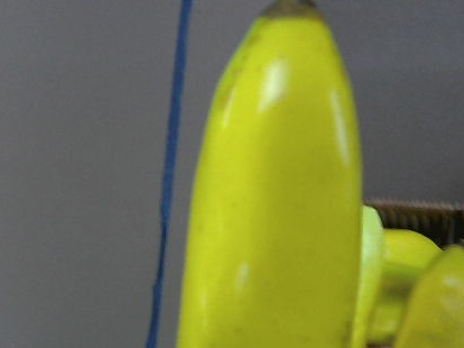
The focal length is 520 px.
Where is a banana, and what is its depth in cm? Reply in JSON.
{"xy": [274, 241], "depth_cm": 10.3}
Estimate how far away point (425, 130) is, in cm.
34.4
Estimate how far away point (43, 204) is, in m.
0.461
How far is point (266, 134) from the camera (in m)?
0.102
